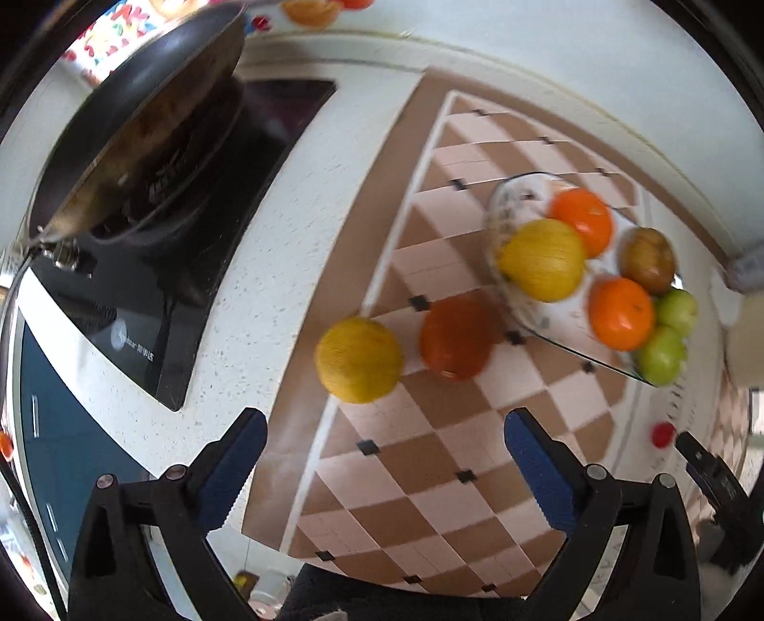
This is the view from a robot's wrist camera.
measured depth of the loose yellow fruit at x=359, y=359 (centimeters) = 18.0
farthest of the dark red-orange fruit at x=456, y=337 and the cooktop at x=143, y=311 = cooktop
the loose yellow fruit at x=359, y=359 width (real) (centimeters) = 5.7
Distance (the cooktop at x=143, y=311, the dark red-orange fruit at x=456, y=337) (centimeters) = 30.8
